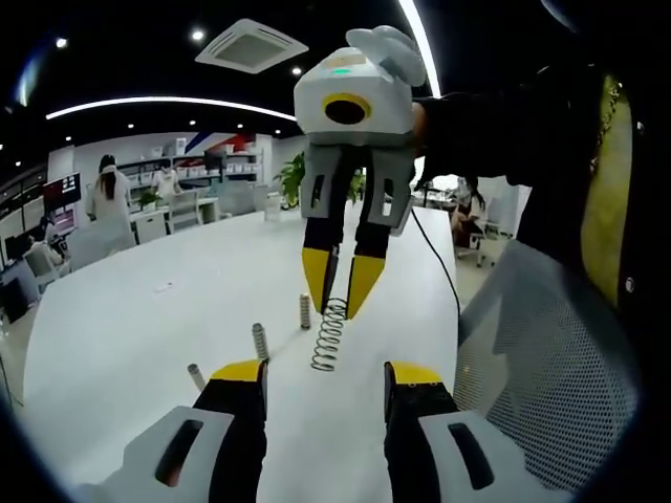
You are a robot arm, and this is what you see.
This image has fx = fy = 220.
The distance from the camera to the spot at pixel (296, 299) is 0.40 m.
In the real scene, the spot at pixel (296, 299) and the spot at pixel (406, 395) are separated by 0.34 m, point to point.
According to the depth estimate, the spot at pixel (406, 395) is 0.07 m from the camera.
